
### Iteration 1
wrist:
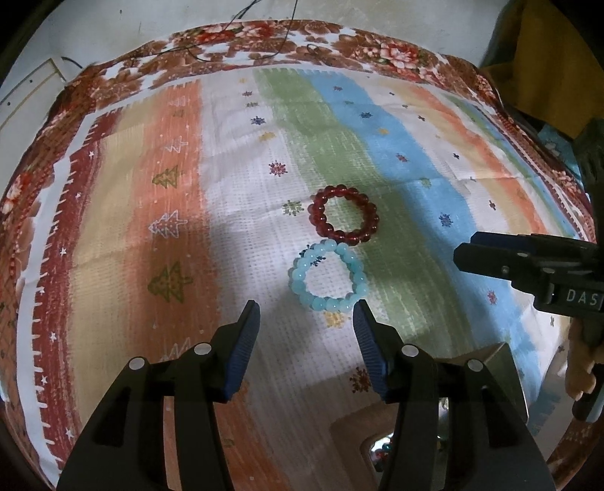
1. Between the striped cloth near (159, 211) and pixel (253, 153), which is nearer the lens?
The striped cloth near (159, 211)
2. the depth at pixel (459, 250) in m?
0.12 m

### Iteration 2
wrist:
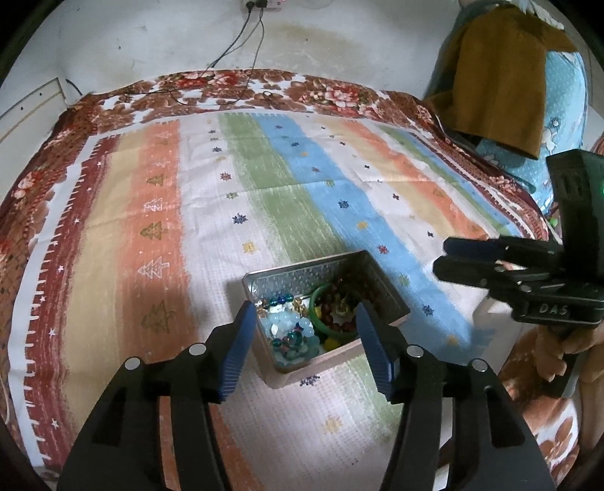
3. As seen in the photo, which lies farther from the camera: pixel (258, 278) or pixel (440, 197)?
Pixel (440, 197)
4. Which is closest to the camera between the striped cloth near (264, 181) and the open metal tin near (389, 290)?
The open metal tin
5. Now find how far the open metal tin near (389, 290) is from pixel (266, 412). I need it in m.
0.17 m
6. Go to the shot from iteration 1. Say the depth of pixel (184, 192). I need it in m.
0.23 m
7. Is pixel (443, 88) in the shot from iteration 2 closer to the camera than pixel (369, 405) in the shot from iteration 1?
No
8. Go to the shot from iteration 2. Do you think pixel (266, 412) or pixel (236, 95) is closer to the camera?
Pixel (266, 412)
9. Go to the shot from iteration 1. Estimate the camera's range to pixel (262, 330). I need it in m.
0.17 m
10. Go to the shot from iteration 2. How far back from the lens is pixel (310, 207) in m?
0.39 m
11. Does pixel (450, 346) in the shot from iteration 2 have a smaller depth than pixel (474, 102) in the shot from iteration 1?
Yes
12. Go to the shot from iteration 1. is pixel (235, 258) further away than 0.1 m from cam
Yes
